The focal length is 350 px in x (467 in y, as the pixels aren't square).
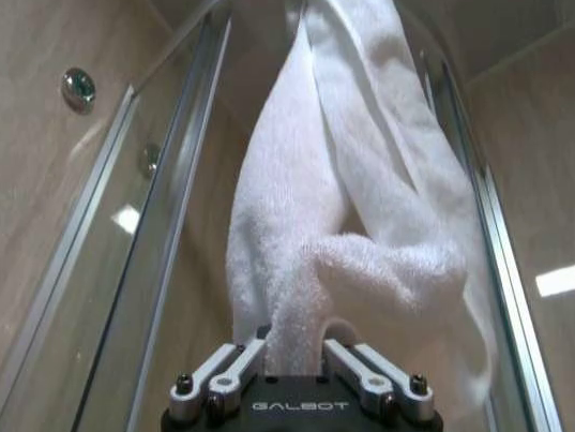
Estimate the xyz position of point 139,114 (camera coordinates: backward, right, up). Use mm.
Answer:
(-1081, -468, 242)

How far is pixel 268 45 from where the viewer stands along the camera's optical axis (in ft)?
4.475

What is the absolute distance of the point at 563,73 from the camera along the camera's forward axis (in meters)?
1.187

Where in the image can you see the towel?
[353, 196]

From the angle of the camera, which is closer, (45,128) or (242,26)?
(45,128)

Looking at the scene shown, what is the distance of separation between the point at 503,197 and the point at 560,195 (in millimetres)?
141

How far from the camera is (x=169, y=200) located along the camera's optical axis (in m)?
0.602

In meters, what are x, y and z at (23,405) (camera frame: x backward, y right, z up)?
(-0.654, -0.520, -0.280)

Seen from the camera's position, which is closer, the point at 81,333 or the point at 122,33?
the point at 81,333

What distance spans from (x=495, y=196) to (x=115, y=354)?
3.561 feet

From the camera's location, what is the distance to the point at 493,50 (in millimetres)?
1320

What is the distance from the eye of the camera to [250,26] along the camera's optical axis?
1.322 metres

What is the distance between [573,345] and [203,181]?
114.9 centimetres

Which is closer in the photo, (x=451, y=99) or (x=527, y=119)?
(x=451, y=99)

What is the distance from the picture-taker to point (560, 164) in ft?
3.506

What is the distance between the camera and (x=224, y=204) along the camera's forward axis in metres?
1.377

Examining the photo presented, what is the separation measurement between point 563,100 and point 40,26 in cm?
158.0

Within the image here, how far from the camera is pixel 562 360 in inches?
34.25
